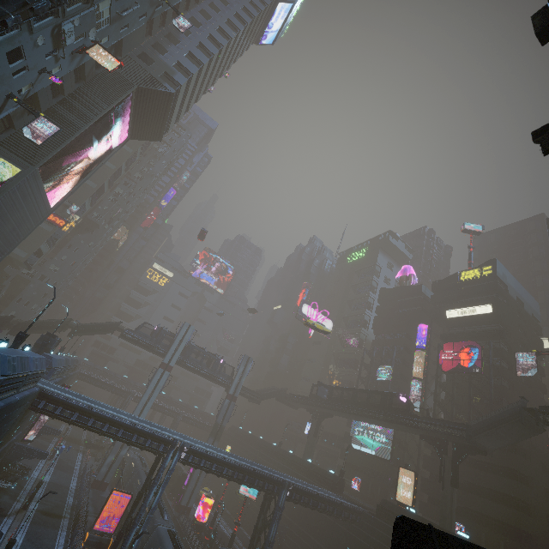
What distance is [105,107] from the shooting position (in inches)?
1137

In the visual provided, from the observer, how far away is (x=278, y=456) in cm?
5384

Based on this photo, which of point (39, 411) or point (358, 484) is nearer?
point (39, 411)

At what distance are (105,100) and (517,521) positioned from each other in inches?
2584

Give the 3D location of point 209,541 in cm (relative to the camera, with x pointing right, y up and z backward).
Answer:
(-868, -3580, -3678)

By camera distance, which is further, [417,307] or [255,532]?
[417,307]

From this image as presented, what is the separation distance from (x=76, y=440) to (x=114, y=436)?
1905 inches

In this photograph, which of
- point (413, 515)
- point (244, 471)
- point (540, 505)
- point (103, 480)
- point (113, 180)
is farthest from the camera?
point (113, 180)

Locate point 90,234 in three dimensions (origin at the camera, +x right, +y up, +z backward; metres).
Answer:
(-45.75, 9.92, -68.25)

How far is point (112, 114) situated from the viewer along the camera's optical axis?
3844cm

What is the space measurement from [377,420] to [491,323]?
84.7ft

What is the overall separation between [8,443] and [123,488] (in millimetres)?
19231

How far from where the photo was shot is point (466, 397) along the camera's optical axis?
43.9 m

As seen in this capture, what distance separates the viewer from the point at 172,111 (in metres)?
38.3

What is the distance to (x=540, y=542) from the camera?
3250 cm

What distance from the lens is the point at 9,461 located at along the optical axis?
29375 millimetres

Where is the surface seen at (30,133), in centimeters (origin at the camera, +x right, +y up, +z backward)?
(-2202, 1273, -2477)

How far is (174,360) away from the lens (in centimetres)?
4994

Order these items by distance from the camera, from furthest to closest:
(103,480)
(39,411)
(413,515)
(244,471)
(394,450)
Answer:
1. (394,450)
2. (103,480)
3. (413,515)
4. (244,471)
5. (39,411)

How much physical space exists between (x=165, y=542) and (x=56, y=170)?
42.1 meters

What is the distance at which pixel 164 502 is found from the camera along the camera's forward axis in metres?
47.9

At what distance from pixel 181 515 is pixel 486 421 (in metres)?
46.9

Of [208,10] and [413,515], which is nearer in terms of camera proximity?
[413,515]
